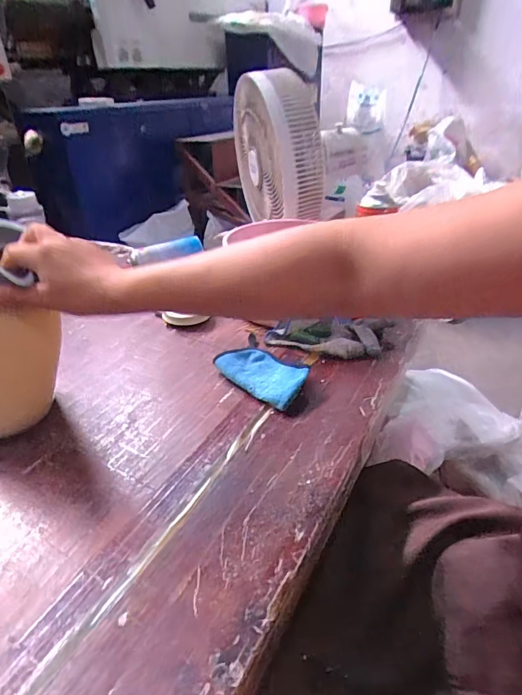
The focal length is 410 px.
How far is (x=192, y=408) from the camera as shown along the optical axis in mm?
560

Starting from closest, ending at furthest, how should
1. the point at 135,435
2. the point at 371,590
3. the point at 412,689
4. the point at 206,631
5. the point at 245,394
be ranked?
the point at 206,631 → the point at 412,689 → the point at 371,590 → the point at 135,435 → the point at 245,394

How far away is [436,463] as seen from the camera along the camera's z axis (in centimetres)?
69.0

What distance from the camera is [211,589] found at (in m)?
0.35

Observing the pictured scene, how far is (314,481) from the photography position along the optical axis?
44.8 cm

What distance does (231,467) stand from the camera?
46.7cm

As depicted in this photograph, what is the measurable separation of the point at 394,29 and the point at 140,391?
266.3 centimetres

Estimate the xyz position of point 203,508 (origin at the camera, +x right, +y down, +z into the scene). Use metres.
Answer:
(-0.059, 0.166, 0.423)

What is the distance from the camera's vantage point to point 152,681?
298 mm

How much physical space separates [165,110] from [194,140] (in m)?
0.20

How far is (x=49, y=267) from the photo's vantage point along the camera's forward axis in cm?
38.5

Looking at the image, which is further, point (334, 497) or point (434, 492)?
point (434, 492)

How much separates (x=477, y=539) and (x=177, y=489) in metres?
0.33

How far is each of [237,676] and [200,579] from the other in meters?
0.08

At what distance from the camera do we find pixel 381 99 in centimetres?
214.5

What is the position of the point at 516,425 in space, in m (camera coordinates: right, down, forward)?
(0.454, 0.139, 0.733)

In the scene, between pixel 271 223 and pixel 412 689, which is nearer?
pixel 412 689

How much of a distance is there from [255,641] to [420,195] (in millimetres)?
1849

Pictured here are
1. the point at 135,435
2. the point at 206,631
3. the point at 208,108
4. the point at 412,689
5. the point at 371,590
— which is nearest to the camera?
the point at 206,631

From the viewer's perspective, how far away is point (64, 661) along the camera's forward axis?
312 millimetres

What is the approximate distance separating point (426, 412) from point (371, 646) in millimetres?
424

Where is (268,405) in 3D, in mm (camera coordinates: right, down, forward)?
(10, 78, 553)
